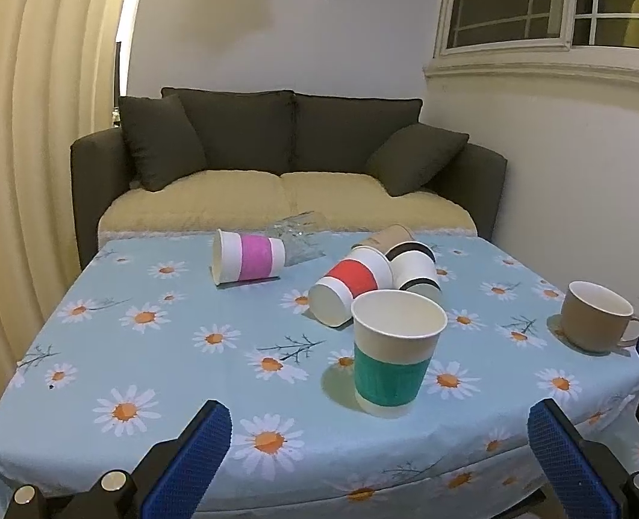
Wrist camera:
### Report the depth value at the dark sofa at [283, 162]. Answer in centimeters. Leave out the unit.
145.6

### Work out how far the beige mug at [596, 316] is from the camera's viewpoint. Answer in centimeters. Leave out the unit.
35.3

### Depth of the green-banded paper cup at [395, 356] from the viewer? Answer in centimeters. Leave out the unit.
25.6

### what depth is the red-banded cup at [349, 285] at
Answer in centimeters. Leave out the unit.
40.3

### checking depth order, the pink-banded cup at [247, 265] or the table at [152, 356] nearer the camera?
table

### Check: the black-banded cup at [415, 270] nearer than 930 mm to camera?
yes

